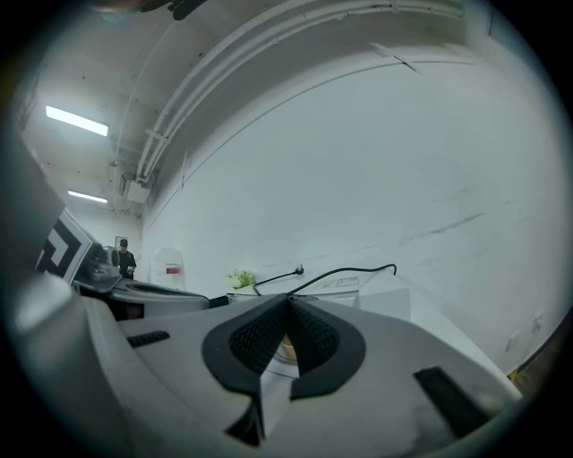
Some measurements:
(1) Of the two, the spot at x=189, y=224 and the spot at x=384, y=223, which is closest to the camera?
Solution: the spot at x=384, y=223
(2) Is the spot at x=195, y=186 more remote from the camera than the spot at x=346, y=190? True or false?
Solution: true
(3) Is the spot at x=379, y=206 or is the spot at x=325, y=298 the farther one from the camera?
Solution: the spot at x=379, y=206
